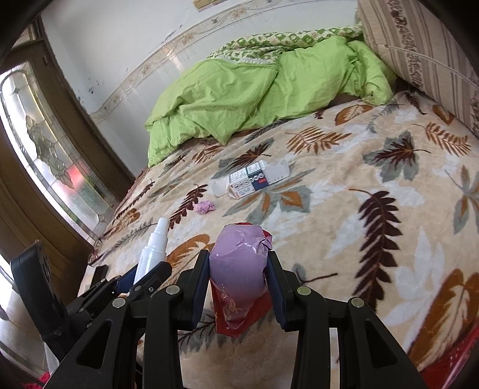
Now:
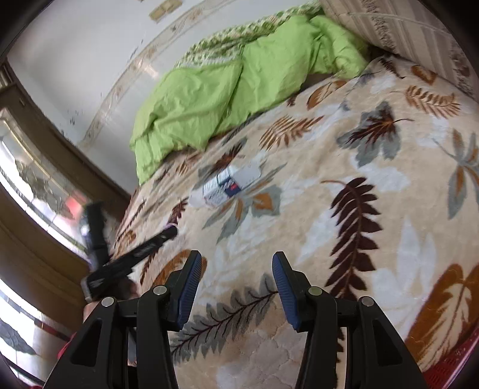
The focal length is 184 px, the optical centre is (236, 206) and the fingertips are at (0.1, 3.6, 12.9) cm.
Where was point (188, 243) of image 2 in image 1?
[205, 228]
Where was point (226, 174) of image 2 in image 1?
[257, 167]
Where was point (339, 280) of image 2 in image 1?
[367, 273]
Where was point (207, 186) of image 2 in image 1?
[234, 175]
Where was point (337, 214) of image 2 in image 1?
[364, 218]
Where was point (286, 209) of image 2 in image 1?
[316, 208]
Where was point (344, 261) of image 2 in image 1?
[372, 257]
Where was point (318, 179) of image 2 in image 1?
[347, 186]
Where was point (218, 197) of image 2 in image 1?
[244, 187]
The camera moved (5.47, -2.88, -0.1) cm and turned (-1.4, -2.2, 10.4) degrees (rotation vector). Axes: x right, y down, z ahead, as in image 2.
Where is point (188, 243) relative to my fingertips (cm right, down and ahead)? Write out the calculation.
Same point in image 1: (205, 228)
Lens distortion: too large to triangulate
Depth ~ 33.1 cm
Right of the camera ~ -8.9 cm
Down from the camera ~ 6.9 cm
From the fingertips = (right, down, depth) - fingertips = (-8.9, 6.9, 33.1) - (0.1, 3.6, 12.9) = (-9.0, 3.3, 20.2) cm
Is that point where the fingertips would close? no
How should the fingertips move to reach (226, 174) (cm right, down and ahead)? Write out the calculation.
Same point in image 1: (257, 167)
Lens distortion: small
Corrected for the turn = (257, 167) rotated by (1.4, 2.2, -10.4) degrees = (256, 158)
Shift in x = 256 - 226 = 30 px
Pixels from centre = 256 - 236 = 20 px
Depth = (focal length * move right - pixels from centre * move ahead) / shift = (184 * 5.47 - 20 * (-0.1)) / 30 = (1006.48 - (-2)) / 30 = 1008.48 / 30 = 33.6 cm
Right of the camera = (x - centre x) * depth / focal length = (226 - 236) * 33.6 / 184 = -1.8 cm
Down from the camera = (y - centre y) * depth / focal length = (174 - 206) * 33.6 / 184 = -5.8 cm
From the fingertips = (right, down, depth) - fingertips = (-1.8, -5.8, 33.6) - (0.1, 3.6, 12.9) = (-1.9, -9.4, 20.7) cm
Is that point where the fingertips would close? no
